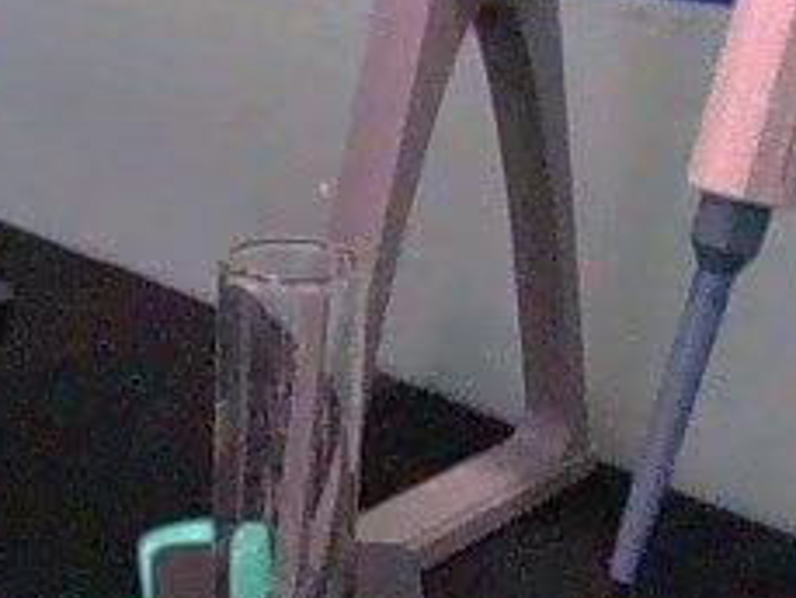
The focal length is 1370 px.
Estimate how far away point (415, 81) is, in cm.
40.7
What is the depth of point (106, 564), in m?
0.460
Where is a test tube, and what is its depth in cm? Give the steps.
Location: (293, 297)
Edge pixels: (217, 551), (352, 551)
Size in the image = 352 − 217 = 135 px
Actual size ≈ 1.4 cm
Depth = focal length × actual size ÷ size in the image = 1370 × 1.4 ÷ 135 = 14.2 cm
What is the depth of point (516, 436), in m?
0.525
